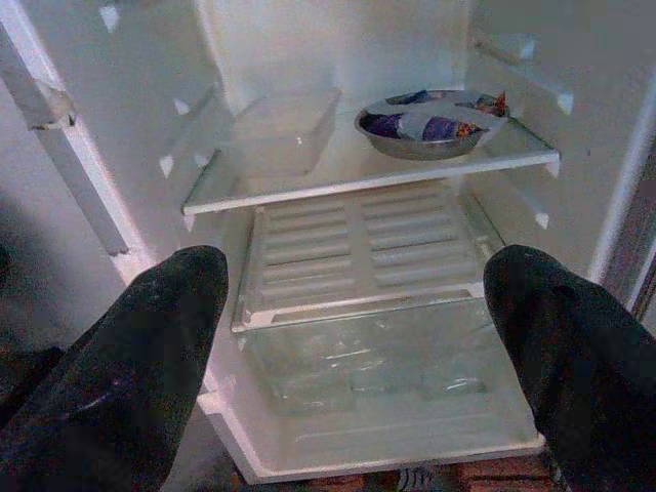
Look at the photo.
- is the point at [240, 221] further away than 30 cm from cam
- yes
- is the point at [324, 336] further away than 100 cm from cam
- no
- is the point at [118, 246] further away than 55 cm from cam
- no
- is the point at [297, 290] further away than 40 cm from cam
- yes
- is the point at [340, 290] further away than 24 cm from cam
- yes
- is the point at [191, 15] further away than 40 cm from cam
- yes
